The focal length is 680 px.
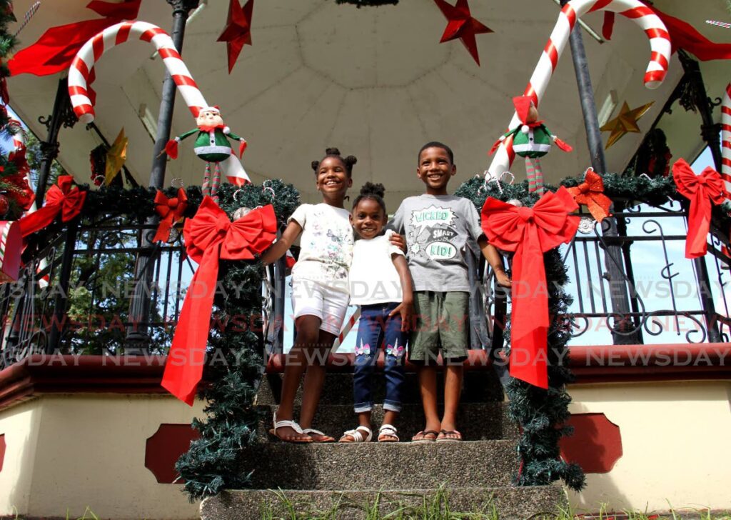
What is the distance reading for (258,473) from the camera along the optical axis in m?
2.75

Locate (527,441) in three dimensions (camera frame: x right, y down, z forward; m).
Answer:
(0.62, 0.69, 2.60)

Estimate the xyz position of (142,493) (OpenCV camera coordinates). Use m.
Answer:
(-1.15, 1.21, 3.51)

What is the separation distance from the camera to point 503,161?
3834mm

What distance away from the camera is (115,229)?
411 cm

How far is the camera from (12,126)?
3738mm

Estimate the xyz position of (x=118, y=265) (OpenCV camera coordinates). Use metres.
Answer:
(-3.32, 0.07, 9.13)

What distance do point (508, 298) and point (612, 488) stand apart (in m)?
1.18

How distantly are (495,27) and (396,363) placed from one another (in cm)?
671

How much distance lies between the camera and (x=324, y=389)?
11.6ft

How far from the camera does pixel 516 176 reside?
31.9 ft

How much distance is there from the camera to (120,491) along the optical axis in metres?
3.51

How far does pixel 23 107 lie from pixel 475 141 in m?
5.94

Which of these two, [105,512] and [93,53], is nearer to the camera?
[105,512]

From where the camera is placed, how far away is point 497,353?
10.9 feet

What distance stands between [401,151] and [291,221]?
702 centimetres

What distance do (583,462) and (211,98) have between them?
7.52 metres

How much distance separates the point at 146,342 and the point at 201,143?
123 centimetres

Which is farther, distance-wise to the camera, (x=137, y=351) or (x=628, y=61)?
(x=628, y=61)

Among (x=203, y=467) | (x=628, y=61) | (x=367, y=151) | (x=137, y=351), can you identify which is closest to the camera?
(x=203, y=467)

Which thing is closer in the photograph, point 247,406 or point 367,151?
point 247,406

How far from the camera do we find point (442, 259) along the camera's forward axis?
324 cm

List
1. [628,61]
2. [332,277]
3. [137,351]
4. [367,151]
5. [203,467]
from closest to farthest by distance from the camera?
[203,467] → [332,277] → [137,351] → [628,61] → [367,151]
